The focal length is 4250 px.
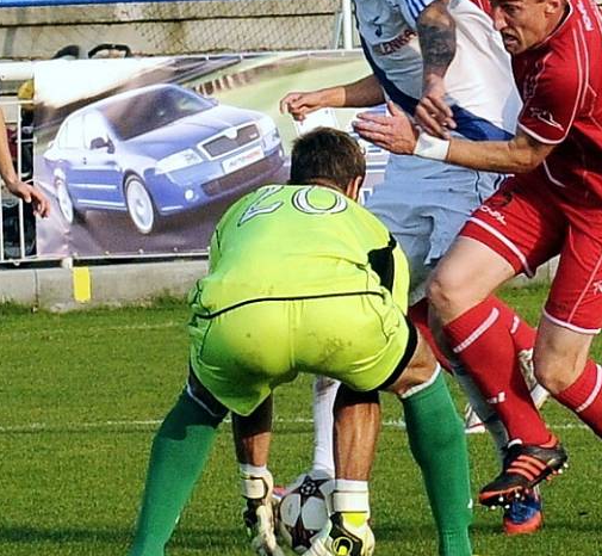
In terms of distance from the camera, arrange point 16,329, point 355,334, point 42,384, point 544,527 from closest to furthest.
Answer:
point 355,334
point 544,527
point 42,384
point 16,329

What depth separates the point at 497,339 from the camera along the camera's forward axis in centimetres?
1455

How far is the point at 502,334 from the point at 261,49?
2474 cm

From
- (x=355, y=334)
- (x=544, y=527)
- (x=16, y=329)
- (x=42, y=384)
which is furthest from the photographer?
(x=16, y=329)

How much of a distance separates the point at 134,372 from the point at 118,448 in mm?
5408

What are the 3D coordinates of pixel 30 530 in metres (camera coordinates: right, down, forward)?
(-0.93, 0.87, 14.66)

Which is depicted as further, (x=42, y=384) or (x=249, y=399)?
(x=42, y=384)

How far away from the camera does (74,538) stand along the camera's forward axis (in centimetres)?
1427

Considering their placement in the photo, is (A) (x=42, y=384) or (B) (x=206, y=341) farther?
(A) (x=42, y=384)

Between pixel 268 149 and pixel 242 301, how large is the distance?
18.8 meters

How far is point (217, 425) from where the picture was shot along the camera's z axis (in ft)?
38.6

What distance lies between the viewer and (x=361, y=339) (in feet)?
36.5

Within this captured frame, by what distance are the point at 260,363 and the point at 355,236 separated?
51 centimetres

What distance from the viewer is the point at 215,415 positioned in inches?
458

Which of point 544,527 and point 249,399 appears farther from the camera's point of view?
point 544,527

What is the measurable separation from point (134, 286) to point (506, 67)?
1507 cm

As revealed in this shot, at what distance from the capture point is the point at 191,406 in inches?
458

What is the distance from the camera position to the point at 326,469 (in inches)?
529

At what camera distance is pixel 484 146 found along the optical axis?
43.7 ft

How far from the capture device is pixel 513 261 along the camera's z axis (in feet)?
46.4

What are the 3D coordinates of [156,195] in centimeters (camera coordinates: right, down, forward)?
(-101, -58, 2986)

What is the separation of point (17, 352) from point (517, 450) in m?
12.5

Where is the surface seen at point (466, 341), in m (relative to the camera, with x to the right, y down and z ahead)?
(0.56, 0.22, 14.47)
